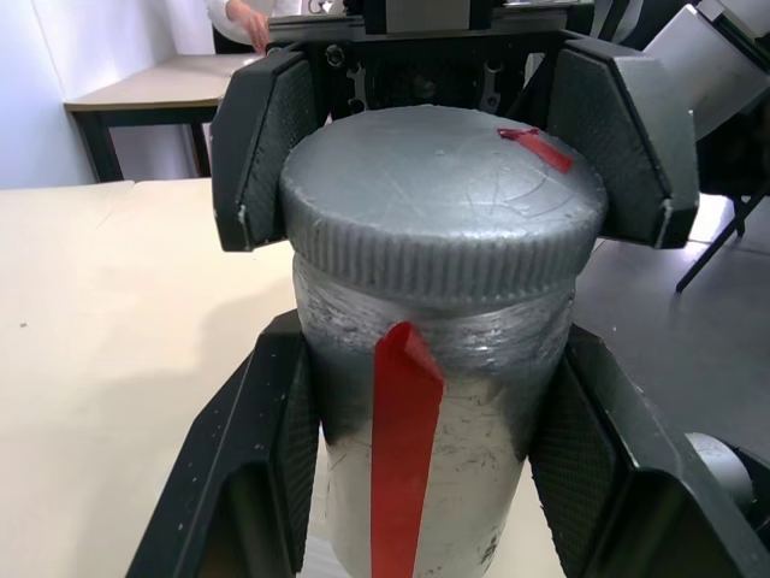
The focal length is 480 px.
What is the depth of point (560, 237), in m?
0.057
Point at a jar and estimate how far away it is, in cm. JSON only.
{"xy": [463, 505], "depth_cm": 7.9}
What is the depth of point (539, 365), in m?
0.068
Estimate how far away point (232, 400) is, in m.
0.066
